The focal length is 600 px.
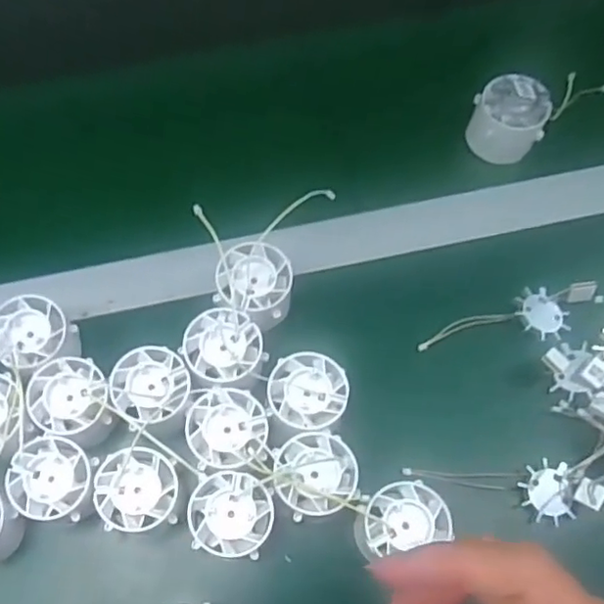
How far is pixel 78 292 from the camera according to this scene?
16.22 inches

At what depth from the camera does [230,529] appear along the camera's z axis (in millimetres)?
325

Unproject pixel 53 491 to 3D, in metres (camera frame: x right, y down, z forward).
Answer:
(-0.149, 0.113, 0.328)

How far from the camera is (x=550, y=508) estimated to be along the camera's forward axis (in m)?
0.373

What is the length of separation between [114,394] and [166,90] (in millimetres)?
371

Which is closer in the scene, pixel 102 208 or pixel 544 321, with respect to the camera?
pixel 544 321

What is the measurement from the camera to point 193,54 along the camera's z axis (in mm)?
614

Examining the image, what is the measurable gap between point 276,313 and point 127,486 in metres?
0.144

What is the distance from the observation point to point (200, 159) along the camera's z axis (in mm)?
637

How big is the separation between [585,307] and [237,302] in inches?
9.19

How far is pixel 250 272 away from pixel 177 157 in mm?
284

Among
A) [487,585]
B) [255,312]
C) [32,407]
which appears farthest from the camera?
[255,312]

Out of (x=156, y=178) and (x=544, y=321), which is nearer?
(x=544, y=321)

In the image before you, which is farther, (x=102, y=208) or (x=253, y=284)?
(x=102, y=208)

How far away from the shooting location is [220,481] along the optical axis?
33.5 cm

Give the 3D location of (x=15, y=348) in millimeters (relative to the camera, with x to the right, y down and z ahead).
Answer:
(-182, 30, 361)

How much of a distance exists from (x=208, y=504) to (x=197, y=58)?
451mm

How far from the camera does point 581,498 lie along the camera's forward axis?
366 mm

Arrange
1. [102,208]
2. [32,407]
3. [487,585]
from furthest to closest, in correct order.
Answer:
[102,208], [32,407], [487,585]

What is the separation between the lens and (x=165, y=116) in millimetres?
624

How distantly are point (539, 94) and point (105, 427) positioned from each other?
38.3 cm

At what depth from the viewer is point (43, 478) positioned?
1.082 ft

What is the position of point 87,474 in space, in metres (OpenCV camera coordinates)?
(-0.127, 0.102, 0.329)
